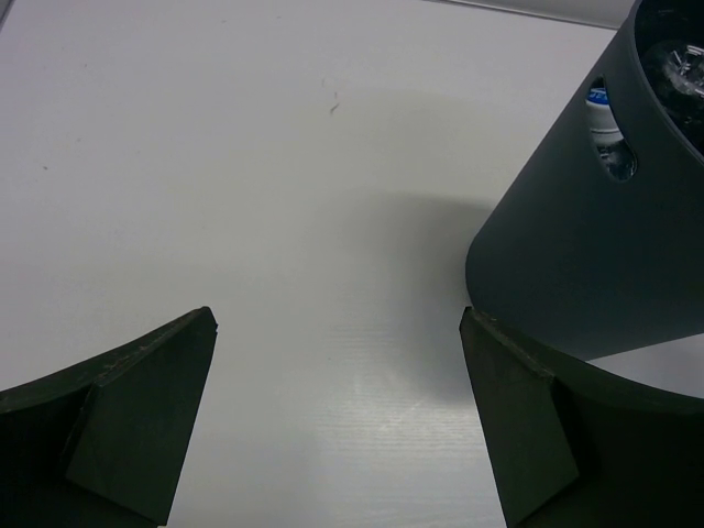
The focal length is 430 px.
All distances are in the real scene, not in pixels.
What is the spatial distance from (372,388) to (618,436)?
0.294m

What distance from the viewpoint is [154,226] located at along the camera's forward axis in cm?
37.7

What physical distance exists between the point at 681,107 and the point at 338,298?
273 mm

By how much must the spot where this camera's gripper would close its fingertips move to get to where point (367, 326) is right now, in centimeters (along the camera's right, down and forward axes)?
(1.7, 3.4, 21.8)

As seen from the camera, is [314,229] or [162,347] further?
[314,229]

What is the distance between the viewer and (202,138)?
42.5 cm

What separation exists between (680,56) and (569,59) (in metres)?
0.346

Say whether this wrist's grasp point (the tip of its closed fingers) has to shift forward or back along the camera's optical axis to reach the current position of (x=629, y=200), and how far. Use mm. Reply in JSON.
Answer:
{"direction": "forward", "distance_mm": 56}

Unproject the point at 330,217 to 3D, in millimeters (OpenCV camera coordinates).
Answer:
(-24, -45, 407)

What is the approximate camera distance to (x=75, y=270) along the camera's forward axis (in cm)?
35.0

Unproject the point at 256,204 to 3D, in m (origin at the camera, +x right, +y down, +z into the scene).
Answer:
(-0.093, -0.056, 0.402)

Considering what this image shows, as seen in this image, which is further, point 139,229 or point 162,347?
point 139,229

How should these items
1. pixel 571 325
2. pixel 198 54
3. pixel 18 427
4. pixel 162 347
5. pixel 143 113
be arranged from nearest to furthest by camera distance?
pixel 18 427 < pixel 162 347 < pixel 571 325 < pixel 143 113 < pixel 198 54

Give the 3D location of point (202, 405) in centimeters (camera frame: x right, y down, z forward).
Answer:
(-11.5, 10.5, 32.1)

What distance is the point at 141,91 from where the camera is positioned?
43.8cm

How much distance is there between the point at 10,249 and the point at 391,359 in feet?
1.066

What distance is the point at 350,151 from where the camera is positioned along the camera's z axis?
1.460 ft

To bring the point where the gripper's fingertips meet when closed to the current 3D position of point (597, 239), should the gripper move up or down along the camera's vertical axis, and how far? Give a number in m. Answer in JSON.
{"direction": "up", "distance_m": 0.032}

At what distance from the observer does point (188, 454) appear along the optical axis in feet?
1.003

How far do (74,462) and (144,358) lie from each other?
2.8 centimetres

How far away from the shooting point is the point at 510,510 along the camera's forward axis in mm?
107

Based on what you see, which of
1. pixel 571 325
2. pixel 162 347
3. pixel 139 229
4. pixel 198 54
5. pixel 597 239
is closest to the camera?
pixel 162 347

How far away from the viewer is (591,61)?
22.51 inches

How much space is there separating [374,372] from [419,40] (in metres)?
0.420

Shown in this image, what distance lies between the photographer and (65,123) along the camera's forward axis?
1.338 feet

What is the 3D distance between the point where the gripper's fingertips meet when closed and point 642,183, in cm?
15.6

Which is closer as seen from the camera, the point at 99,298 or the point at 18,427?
the point at 18,427
